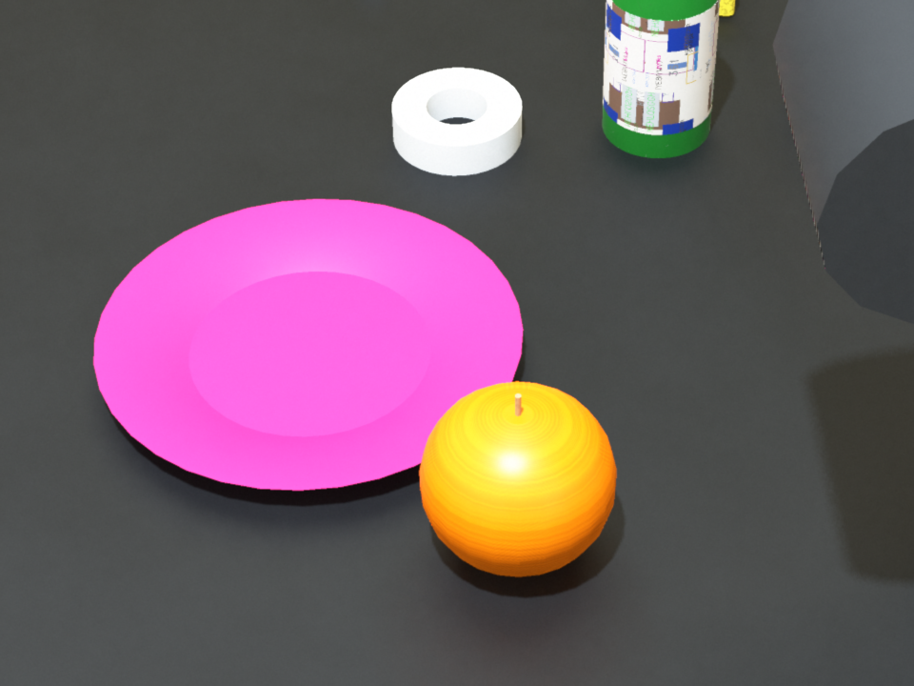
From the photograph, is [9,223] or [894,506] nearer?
[894,506]

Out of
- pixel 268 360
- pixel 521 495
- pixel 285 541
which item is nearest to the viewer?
pixel 521 495

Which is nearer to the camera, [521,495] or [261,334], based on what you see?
[521,495]

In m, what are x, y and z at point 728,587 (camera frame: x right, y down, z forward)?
(0.113, 0.101, 0.905)

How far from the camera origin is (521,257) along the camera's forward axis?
1.061 m

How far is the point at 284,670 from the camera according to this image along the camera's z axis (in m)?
0.877

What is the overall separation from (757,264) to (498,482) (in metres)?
0.250

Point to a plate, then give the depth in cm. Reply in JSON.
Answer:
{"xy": [304, 342], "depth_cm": 101.3}

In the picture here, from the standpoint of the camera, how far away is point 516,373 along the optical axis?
1.001 metres

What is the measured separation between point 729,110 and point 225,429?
34.3 cm

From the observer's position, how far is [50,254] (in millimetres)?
1069

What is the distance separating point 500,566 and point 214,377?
7.41 inches

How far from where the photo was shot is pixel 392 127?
1.140 metres

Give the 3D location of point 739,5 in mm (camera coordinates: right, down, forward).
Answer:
(157, -188, 1217)

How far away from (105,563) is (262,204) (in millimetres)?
244

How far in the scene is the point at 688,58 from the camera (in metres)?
1.078

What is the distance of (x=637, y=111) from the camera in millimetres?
1100

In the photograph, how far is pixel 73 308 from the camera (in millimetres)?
1040
